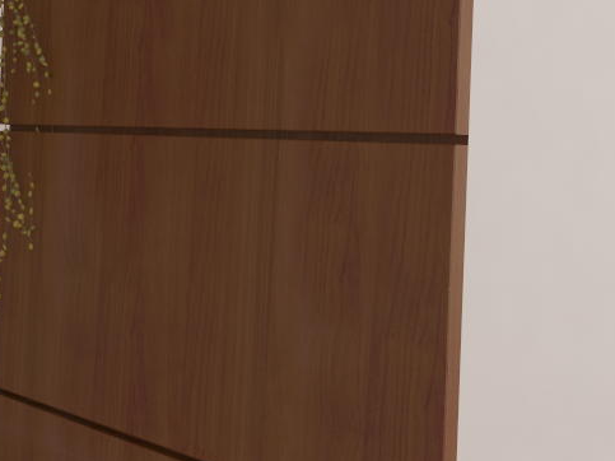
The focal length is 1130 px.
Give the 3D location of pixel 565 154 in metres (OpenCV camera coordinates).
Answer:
(0.28, -0.08, 1.23)

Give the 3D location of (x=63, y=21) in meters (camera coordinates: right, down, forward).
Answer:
(-0.35, -0.30, 1.60)

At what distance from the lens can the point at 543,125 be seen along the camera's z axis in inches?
47.2

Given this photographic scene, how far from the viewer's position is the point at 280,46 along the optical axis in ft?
4.18

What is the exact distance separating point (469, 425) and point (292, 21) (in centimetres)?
48

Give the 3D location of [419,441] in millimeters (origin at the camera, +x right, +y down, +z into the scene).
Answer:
(111, 207, 1140)

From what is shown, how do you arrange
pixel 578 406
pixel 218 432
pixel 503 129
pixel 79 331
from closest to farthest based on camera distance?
1. pixel 503 129
2. pixel 578 406
3. pixel 218 432
4. pixel 79 331

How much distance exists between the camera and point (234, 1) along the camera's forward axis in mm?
1330

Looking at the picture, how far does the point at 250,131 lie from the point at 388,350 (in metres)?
0.34

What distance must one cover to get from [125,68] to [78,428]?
501 millimetres

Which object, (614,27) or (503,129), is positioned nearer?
(503,129)

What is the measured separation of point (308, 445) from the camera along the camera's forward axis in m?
1.25

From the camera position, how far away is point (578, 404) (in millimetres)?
1280

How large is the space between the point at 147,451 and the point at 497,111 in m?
0.65

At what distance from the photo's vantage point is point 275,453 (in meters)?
1.29

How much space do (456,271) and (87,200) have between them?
64 cm

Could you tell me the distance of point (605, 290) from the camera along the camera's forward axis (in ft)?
4.28

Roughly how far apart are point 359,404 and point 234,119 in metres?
0.37

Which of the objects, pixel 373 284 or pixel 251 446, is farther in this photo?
pixel 251 446

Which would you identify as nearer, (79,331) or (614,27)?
(614,27)

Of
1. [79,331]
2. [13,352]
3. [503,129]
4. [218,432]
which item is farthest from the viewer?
[13,352]

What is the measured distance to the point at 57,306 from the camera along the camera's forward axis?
162 centimetres

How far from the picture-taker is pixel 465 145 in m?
1.11
